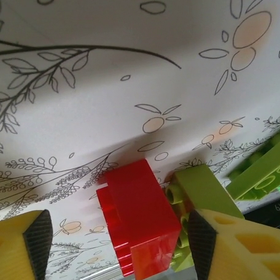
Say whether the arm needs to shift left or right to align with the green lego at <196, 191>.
right

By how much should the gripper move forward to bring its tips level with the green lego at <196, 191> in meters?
about 0.021 meters

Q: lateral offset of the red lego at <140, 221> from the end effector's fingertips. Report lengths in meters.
0.007 meters right

